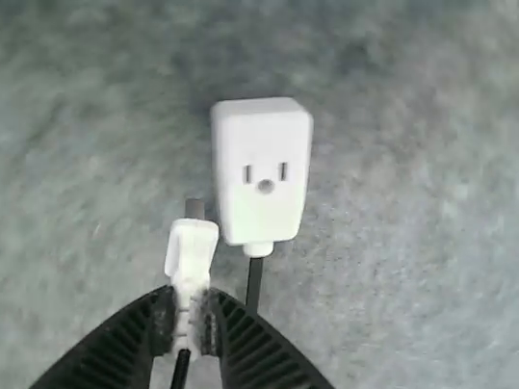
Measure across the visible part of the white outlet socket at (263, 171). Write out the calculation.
True size ≈ 5.2 cm
Edge pixels: (261, 99), (265, 244)
Size in pixels = √((265 − 261)² + (244 − 99)²) = 145 px
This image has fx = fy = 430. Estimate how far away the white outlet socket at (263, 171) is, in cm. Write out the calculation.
Distance from the camera = focal length × true size ÷ size in pixels = 430 × 5.2 ÷ 145 = 15.4 cm
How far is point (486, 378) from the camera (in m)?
0.26
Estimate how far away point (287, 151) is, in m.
0.15
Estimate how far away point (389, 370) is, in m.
0.24
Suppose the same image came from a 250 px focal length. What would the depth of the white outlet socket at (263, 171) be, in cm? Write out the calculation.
Distance from the camera = focal length × true size ÷ size in pixels = 250 × 5.2 ÷ 145 = 9.0 cm
